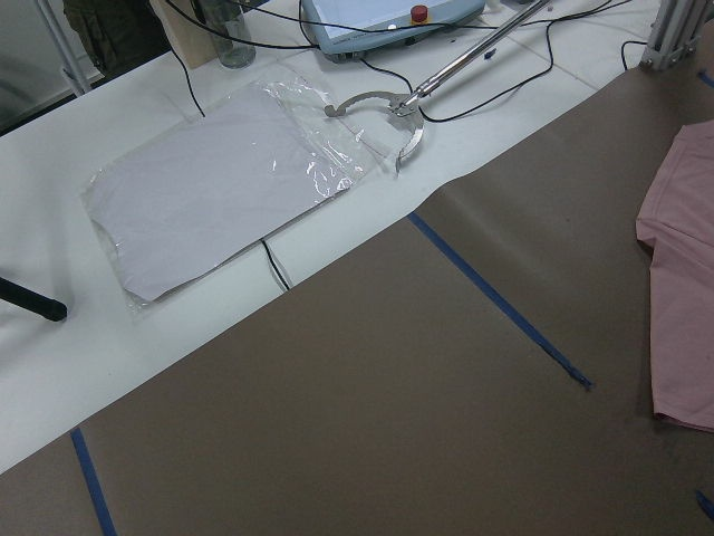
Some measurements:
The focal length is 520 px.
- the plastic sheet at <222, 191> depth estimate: 77.3 centimeters
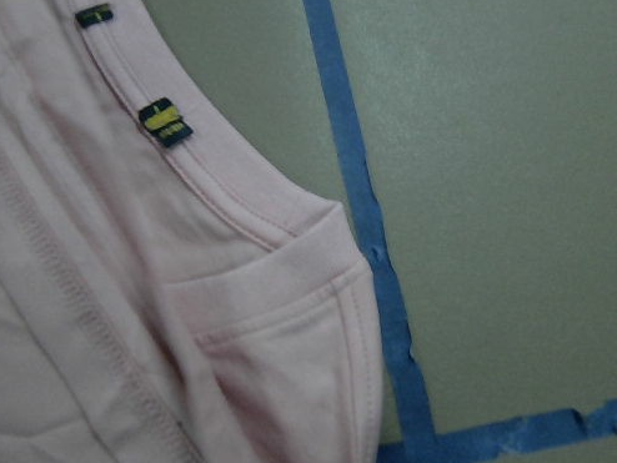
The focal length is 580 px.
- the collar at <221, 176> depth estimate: 19.0 centimeters
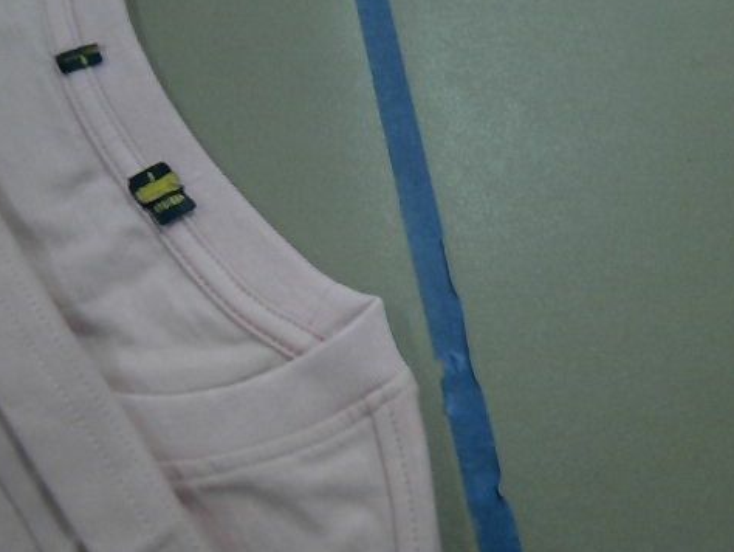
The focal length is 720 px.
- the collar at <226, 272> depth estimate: 18.6 centimeters
